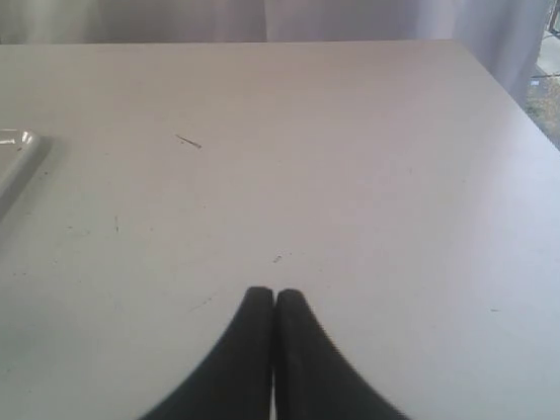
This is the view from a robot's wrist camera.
[INFO] farther from viewpoint the surface at x=208, y=13 vs the surface at x=194, y=99: surface at x=208, y=13
[INFO] the surface at x=143, y=134 observed depth (centimeters): 50.1
[INFO] dist the surface at x=132, y=378 to the surface at x=208, y=13 (centimeters): 57.2
[INFO] the surface at x=143, y=134 to the surface at x=311, y=300 dist (centimeters): 27.5
[INFO] greater camera distance (the surface at x=495, y=402, the surface at x=311, y=300): surface at x=311, y=300
[INFO] the surface at x=117, y=11 distance from lens (centimeters): 71.6
[INFO] the surface at x=117, y=11 to the surface at x=194, y=99 dist (centimeters): 26.5
